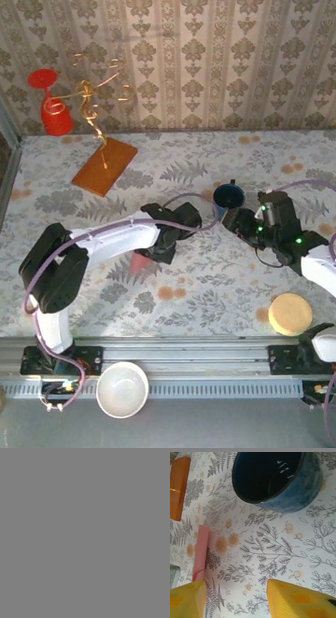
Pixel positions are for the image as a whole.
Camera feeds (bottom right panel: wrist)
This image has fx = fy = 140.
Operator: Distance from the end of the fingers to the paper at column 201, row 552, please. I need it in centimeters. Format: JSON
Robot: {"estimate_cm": 24.9}
